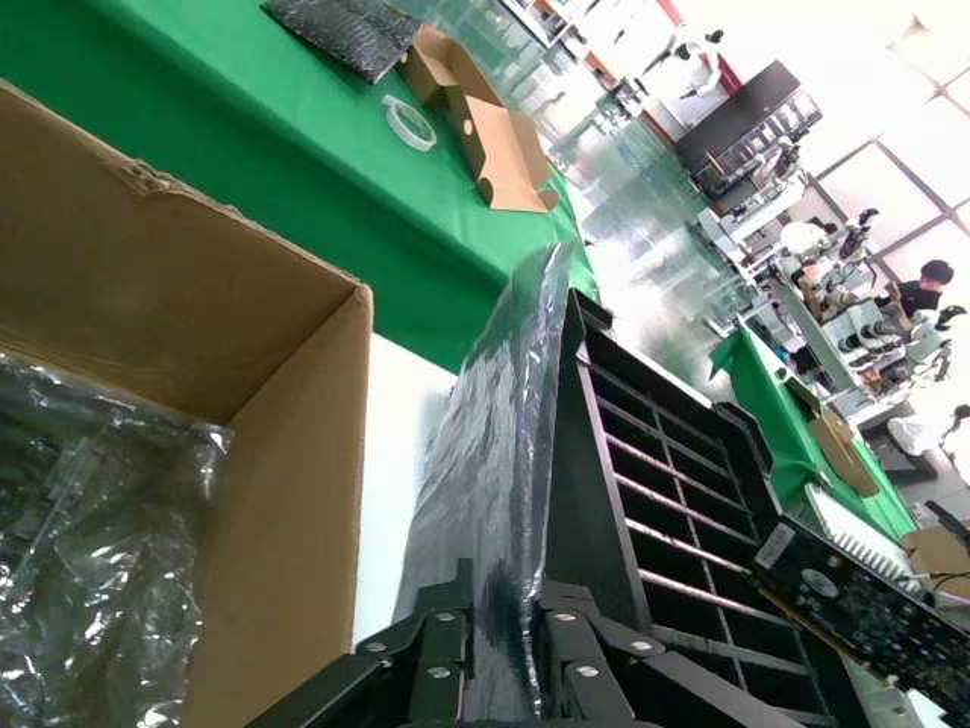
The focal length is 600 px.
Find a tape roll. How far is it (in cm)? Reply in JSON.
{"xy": [405, 120], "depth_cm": 91.4}
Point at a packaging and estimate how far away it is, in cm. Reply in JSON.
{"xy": [143, 287], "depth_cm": 29.4}
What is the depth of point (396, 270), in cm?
86.1
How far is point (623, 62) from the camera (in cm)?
745.7
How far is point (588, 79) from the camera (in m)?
7.492
